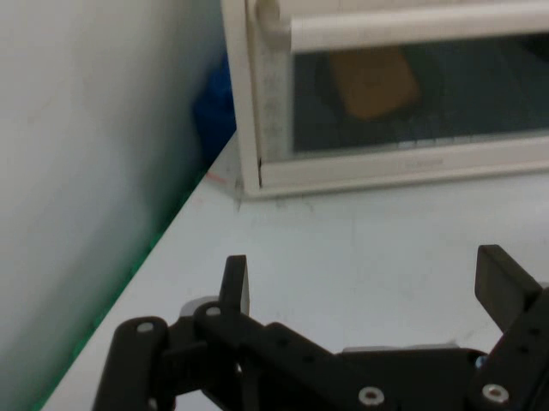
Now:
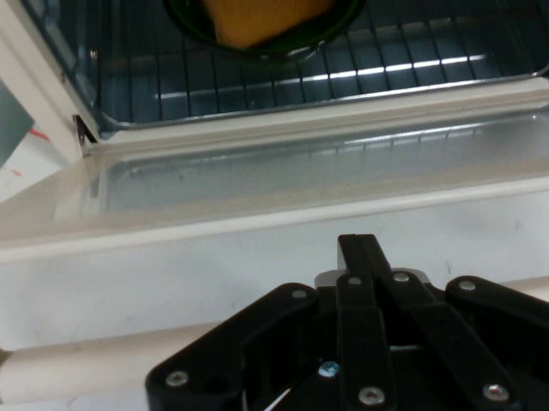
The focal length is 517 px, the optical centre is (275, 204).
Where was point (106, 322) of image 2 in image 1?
[280, 295]
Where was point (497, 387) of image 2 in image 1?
on the gripper
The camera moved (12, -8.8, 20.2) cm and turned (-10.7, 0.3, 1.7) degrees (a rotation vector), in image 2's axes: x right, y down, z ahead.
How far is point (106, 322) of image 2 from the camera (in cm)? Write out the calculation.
Match in image 1: (280, 295)
Lens distortion: small
Without the rotation = (280, 295) rotated by (10.7, -0.3, -1.7) degrees = (278, 197)
Disparity in x = 278 - 106 = 172 px
Pixels from centre = 278 - 275 = 3 px
Depth = (focal length · move right - pixels from centre · move ahead) / disparity = (517 · 12 - 3 · 20.2) / 172 = (6204 - 60.6) / 172 = 6143.4 / 172 = 35.7 cm
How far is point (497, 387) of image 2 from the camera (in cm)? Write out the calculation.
Match in image 1: it moves with the camera, so can't triangulate
Depth by eye ≈ 9.4 cm
